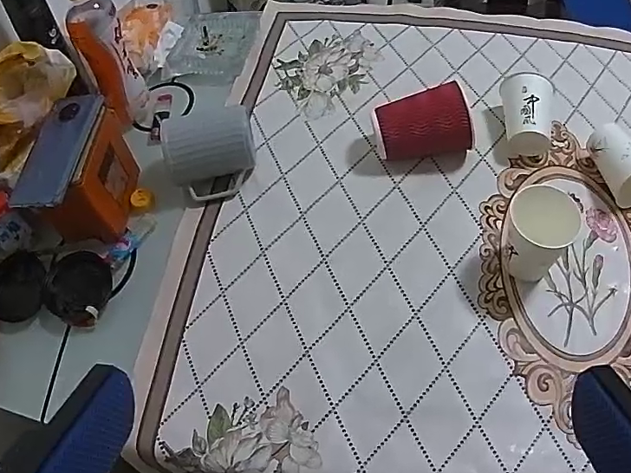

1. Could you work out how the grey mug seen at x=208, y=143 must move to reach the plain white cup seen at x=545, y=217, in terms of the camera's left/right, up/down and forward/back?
Right 34.7 centimetres, then down 8.2 centimetres, then back 9.4 centimetres.
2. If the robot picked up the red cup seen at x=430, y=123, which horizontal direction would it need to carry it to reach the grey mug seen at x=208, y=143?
Left.
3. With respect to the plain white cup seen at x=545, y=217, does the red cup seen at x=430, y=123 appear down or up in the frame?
Up.
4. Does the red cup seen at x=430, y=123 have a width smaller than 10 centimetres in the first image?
Yes.
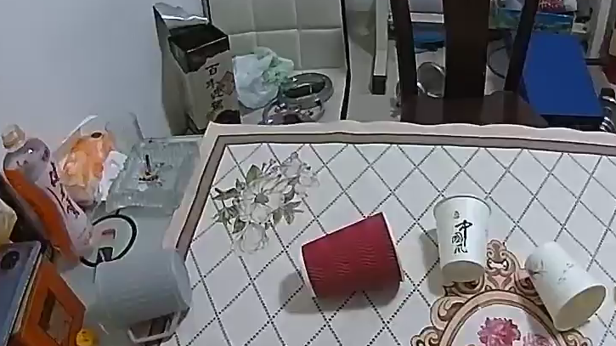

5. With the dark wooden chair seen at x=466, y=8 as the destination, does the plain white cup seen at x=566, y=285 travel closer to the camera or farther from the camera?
Farther.
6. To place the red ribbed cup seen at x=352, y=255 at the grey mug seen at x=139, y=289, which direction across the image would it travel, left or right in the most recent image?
Left.
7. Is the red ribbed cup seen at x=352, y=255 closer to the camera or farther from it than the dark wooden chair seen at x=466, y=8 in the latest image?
Closer.
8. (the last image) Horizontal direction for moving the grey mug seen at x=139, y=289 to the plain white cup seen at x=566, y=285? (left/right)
Right.
